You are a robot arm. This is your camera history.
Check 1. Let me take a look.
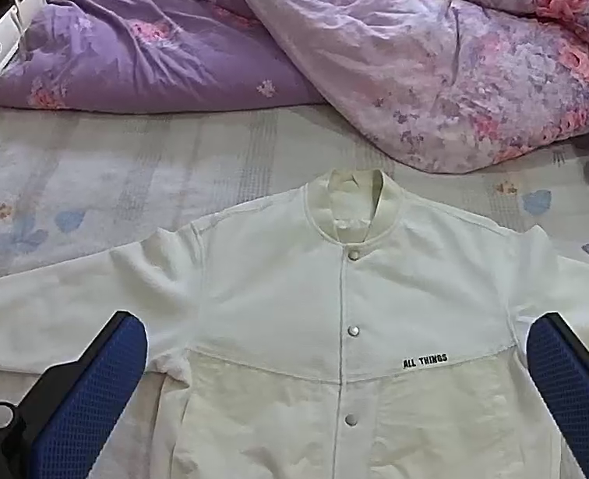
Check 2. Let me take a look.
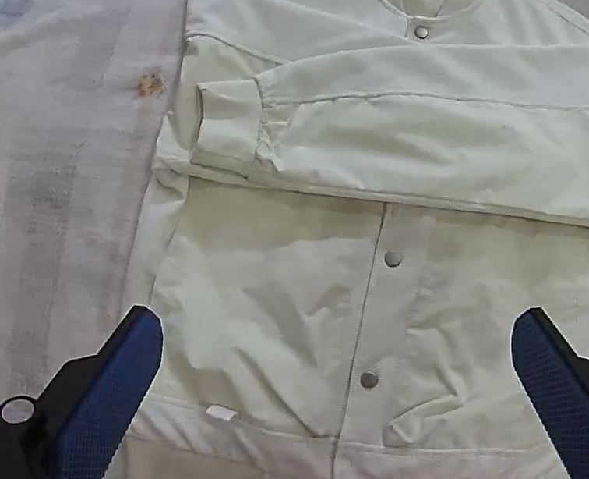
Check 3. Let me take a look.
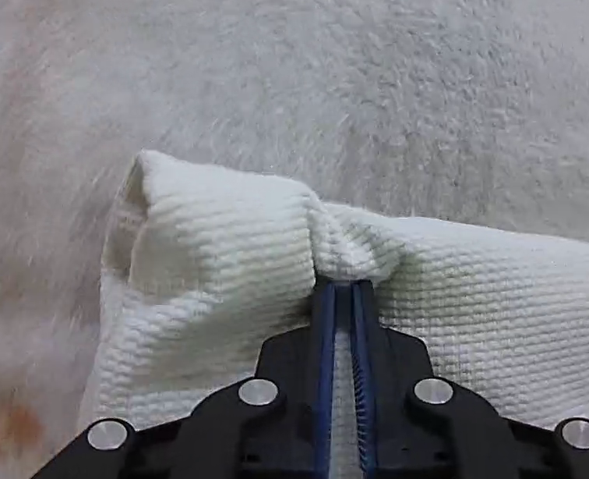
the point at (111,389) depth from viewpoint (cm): 10.3
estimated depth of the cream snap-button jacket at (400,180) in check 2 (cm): 45.5
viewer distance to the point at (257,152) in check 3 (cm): 11.5
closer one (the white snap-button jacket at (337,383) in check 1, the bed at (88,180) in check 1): white snap-button jacket
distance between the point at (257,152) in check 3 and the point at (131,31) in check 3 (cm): 4.5
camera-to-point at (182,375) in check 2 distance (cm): 42.6
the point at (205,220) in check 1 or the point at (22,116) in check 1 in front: point at (205,220) in check 1
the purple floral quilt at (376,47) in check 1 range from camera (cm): 86.6
